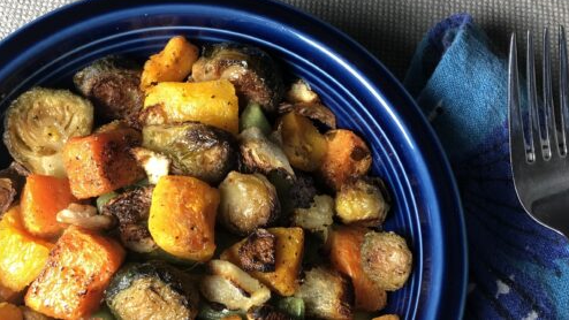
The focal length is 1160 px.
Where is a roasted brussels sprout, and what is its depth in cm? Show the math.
Position in the image: (194, 149)
Opposite edges: (143, 132), (236, 162)
Span in the image = sqrt((236 - 143)^2 + (162 - 132)^2) = 98 px
Real span: about 3.5 cm
Distance = focal length * real span / span in the image = 1160 * 3.5 / 98 = 41.4 cm
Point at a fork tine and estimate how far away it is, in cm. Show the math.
Position in the image: (567, 104)
Opposite edges: (560, 27), (567, 152)
Span in the image = sqrt((567 - 560)^2 + (152 - 27)^2) = 125 px
Real span: about 5.0 cm
Distance = focal length * real span / span in the image = 1160 * 5.0 / 125 = 46.4 cm
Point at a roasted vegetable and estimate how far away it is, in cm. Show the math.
Position in the image: (192, 104)
Opposite edges: (144, 103), (237, 105)
Span in the image = sqrt((237 - 144)^2 + (105 - 103)^2) = 93 px
Real span: about 3.4 cm
Distance = focal length * real span / span in the image = 1160 * 3.4 / 93 = 42.4 cm
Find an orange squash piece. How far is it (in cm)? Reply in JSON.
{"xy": [10, 258], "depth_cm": 41.2}
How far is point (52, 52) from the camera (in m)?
0.43
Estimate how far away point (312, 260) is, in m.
0.43
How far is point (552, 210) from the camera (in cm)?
45.1
